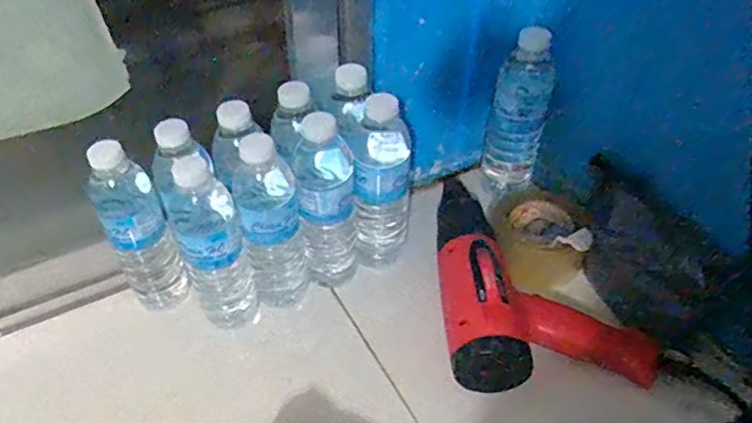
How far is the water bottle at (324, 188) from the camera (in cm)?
60.1
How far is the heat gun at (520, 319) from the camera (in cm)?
59.3
